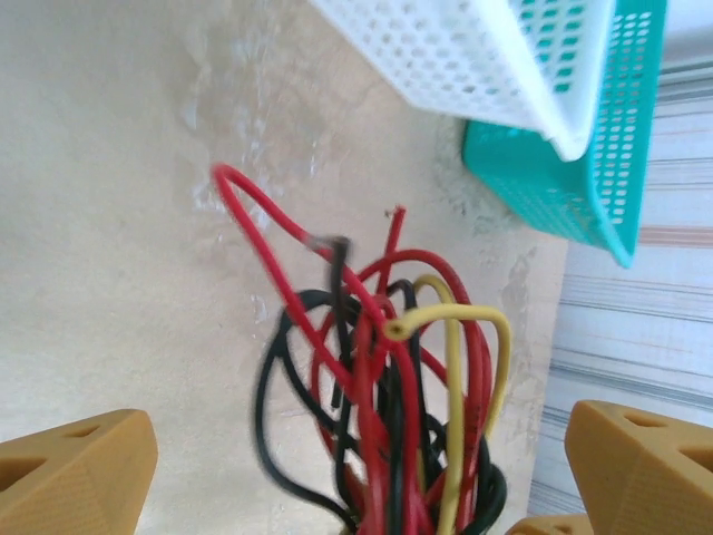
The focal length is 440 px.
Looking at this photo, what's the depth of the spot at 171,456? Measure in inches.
7.1 in, roughly.
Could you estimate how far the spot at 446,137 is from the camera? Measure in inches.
Around 13.2 in.
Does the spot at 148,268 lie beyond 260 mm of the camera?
No
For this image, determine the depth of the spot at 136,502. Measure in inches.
3.5 in from the camera.
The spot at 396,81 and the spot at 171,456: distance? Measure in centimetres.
The distance is about 22.6 cm.
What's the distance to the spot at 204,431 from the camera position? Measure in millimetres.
About 192 mm from the camera.
